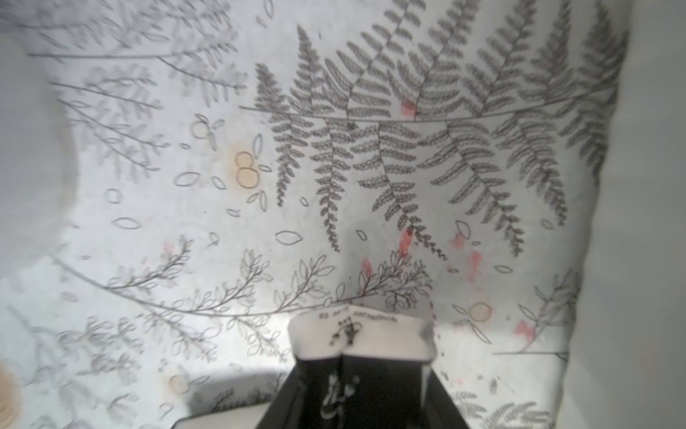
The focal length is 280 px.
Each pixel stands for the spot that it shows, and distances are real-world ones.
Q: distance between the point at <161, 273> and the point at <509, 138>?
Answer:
Around 14.8 cm.
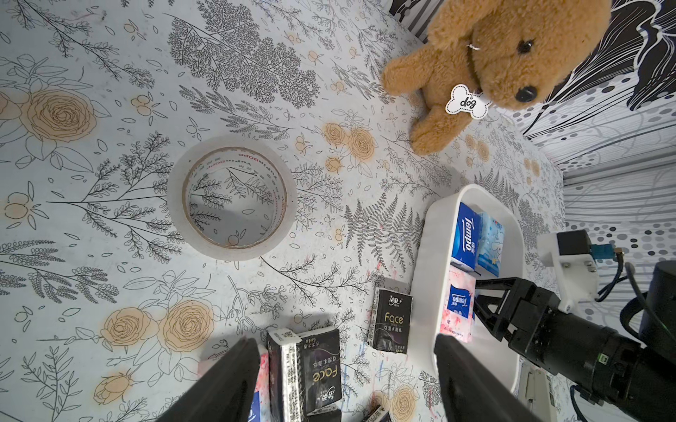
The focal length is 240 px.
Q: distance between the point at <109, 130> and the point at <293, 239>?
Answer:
Around 17.7 cm.
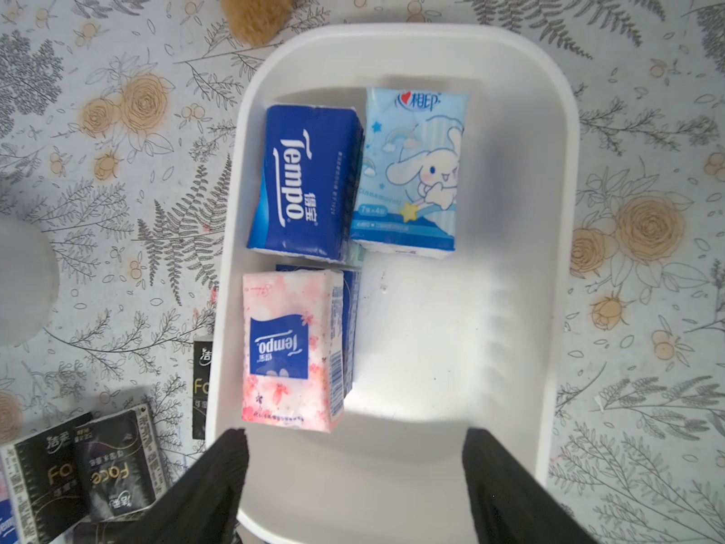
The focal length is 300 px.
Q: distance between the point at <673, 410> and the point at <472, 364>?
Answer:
Around 12.1 cm.
